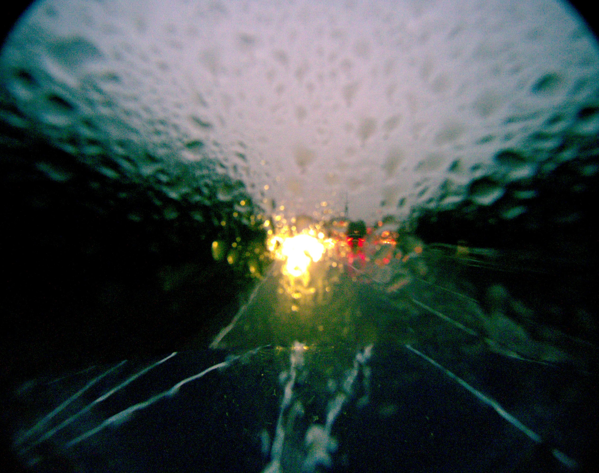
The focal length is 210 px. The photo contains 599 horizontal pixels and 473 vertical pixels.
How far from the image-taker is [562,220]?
12.9 metres

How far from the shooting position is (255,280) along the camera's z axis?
8611 mm

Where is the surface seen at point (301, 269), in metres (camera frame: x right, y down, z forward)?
(0.05, 1.53, 10.41)

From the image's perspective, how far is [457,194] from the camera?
2431 cm

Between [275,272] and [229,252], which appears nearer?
[275,272]

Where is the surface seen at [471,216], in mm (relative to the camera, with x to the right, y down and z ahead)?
(15971, -2074, 19659)

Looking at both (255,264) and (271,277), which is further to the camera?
(255,264)

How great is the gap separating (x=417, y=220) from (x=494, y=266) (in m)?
27.8

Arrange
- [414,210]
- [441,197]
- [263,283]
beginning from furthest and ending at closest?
[414,210]
[441,197]
[263,283]

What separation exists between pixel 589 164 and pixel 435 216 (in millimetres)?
15610

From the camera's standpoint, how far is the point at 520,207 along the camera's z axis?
1582cm

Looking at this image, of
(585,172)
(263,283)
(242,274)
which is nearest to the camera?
(263,283)

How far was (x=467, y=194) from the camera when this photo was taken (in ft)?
72.7

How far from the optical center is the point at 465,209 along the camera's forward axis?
2086cm

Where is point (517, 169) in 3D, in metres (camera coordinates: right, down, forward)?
(24.93, -7.97, 24.20)

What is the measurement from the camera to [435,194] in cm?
2655

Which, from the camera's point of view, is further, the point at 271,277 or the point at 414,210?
the point at 414,210

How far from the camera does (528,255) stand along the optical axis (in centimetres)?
1275

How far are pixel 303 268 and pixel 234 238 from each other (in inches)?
594

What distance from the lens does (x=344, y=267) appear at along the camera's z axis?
36.6 ft

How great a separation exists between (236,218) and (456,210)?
3183cm

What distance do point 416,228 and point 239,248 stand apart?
3020cm

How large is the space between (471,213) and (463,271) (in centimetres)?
1014
